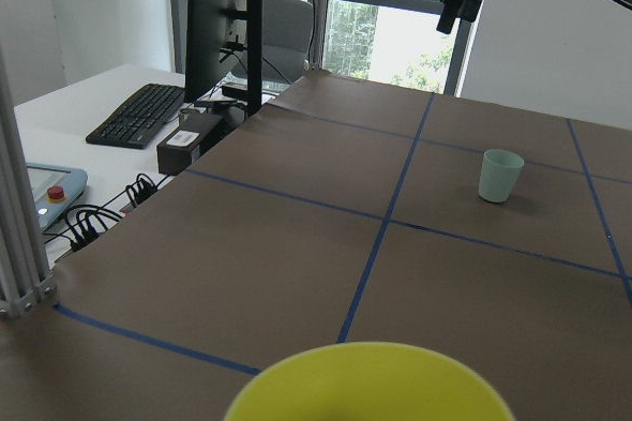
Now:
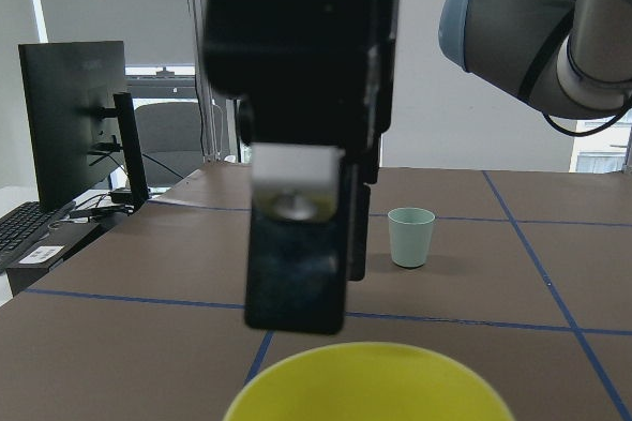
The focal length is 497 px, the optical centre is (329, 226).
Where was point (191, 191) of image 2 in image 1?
[300, 98]
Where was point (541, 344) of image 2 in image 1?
[592, 282]
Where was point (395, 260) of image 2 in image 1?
[481, 194]
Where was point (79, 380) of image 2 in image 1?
[244, 245]
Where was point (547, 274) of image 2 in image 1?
[609, 228]
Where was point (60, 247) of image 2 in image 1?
[196, 134]
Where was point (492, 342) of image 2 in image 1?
[553, 273]
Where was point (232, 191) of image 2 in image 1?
[337, 104]
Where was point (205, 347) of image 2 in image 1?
[331, 238]
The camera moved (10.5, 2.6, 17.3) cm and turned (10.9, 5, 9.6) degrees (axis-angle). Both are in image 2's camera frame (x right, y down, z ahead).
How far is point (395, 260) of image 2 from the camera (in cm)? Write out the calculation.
Match in image 1: (481, 194)
Lens distortion: small
With the camera's turn undone = (481, 194) rotated by (-10.9, -5, -9.6) degrees = (436, 267)
Disparity in x = 436 - 395 = 41 px
Pixels from centre = 436 - 329 = 107 px
Depth = (focal length * move right - pixels from centre * move ahead) / disparity = (497 * 10.5 - 107 * 17.3) / 41 = (5218.5 - 1851.1) / 41 = 3367.4 / 41 = 82.1 cm
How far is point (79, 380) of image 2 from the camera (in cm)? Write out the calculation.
Match in image 1: (244, 245)
Lens distortion: small
With the camera's turn undone = (244, 245) rotated by (-10.9, -5, -9.6) degrees = (208, 361)
Disparity in x = 208 - 79 = 129 px
Pixels from centre = 208 - 329 = -121 px
Depth = (focal length * move right - pixels from centre * move ahead) / disparity = (497 * 10.5 - (-121) * 17.3) / 129 = (5218.5 - (-2093.3)) / 129 = 7311.8 / 129 = 56.7 cm
